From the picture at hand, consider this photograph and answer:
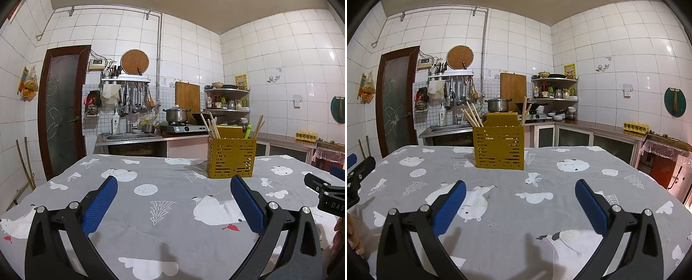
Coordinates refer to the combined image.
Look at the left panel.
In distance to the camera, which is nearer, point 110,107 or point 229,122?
point 110,107

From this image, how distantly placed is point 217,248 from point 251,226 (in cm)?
14.1

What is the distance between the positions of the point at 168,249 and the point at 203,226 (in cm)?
8.0

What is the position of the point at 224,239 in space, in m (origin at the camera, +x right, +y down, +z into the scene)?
(0.084, 0.162, 0.170)

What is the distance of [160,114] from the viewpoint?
1782mm

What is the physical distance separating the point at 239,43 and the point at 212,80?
945 mm

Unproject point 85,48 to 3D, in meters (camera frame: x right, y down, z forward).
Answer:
(-1.084, -1.132, 1.156)

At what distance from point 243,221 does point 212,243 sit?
0.084 metres

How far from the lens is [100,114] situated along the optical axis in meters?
1.435

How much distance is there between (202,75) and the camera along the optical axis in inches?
80.89

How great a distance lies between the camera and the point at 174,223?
0.219 metres

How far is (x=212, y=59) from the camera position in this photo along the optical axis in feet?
6.965

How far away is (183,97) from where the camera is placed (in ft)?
6.235

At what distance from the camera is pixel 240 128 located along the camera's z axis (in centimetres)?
45.5

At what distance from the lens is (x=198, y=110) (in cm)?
205.4

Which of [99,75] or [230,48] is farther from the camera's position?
[230,48]

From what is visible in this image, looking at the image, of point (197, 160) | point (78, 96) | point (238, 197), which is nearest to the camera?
point (238, 197)
